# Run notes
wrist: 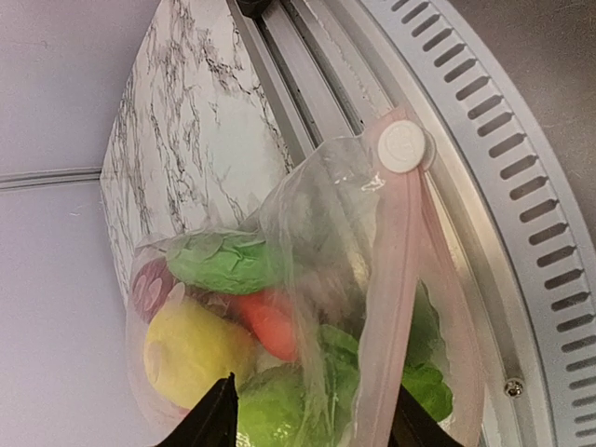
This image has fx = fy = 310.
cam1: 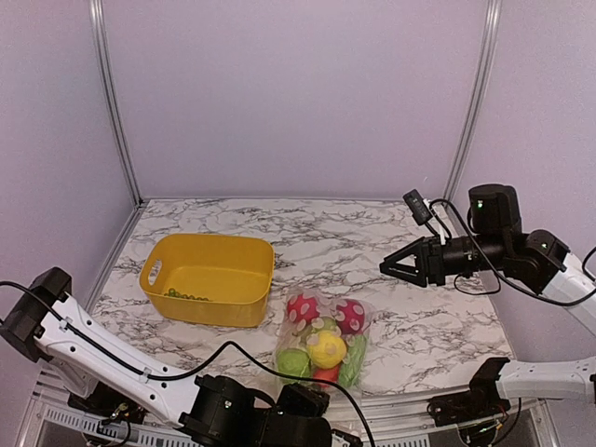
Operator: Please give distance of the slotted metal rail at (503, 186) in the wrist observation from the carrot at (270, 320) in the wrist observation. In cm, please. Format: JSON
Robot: {"estimate_cm": 14.9}
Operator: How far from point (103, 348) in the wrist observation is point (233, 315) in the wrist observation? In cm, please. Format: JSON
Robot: {"estimate_cm": 68.2}
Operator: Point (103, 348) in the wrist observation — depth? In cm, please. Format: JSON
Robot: {"estimate_cm": 64.3}
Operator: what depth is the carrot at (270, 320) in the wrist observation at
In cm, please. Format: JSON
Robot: {"estimate_cm": 18.8}
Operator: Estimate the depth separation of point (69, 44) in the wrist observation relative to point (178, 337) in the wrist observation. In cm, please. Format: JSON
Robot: {"estimate_cm": 20.9}
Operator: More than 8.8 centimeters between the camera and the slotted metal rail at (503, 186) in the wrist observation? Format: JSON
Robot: {"estimate": true}
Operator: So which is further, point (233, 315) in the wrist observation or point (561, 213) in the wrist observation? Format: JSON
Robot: {"estimate": "point (233, 315) in the wrist observation"}
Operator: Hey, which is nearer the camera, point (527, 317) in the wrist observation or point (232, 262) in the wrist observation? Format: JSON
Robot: {"estimate": "point (527, 317) in the wrist observation"}
